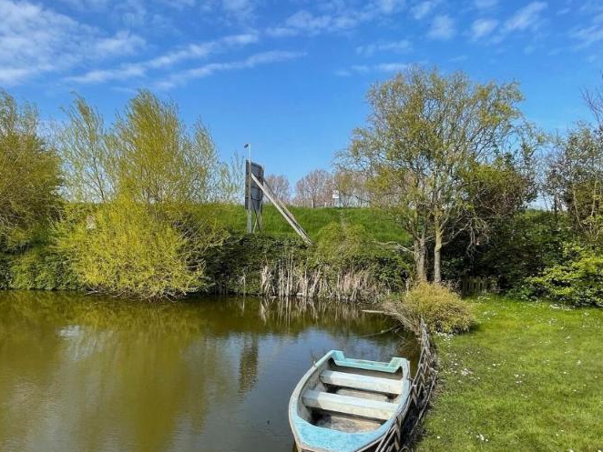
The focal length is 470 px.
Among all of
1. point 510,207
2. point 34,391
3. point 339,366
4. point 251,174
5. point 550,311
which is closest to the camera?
point 34,391

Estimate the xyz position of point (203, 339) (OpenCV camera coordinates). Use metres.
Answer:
(-3.02, 3.51, 13.82)

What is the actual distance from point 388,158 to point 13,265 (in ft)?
59.7

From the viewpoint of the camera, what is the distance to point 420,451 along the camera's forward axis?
6555mm

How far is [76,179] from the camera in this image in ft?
65.7

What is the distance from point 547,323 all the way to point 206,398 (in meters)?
11.3

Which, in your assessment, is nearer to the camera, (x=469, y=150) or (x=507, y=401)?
(x=507, y=401)

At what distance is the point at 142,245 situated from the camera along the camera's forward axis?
18.9m

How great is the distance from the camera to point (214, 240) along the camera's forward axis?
21474 millimetres

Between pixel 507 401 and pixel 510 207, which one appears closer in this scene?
pixel 507 401

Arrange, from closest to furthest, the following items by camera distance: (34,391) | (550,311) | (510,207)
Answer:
(34,391)
(550,311)
(510,207)

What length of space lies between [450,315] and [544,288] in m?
7.64

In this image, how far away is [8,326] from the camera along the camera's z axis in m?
13.6

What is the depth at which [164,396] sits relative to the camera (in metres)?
8.79

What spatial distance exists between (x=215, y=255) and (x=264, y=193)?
637 cm

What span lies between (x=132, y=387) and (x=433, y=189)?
1431 centimetres

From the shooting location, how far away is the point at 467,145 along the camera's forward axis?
19487 millimetres

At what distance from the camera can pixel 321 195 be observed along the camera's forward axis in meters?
61.5

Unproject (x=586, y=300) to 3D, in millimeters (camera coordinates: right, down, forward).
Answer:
(9672, 2797, 18484)

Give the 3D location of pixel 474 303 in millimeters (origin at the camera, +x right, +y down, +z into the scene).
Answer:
(6309, 3067, 19116)

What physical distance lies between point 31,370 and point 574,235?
20.0 meters

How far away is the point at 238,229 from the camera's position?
24627 mm
